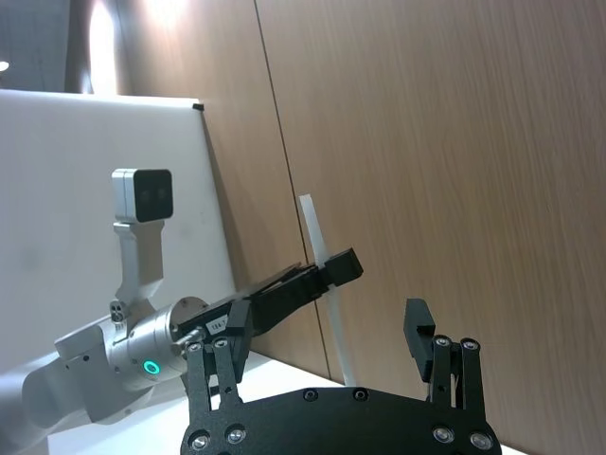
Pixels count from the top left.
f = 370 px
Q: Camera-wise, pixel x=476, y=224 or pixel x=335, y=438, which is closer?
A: Pixel x=335, y=438
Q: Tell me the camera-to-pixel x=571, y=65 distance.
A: Around 0.324 meters
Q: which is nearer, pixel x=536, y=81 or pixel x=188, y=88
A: Pixel x=536, y=81
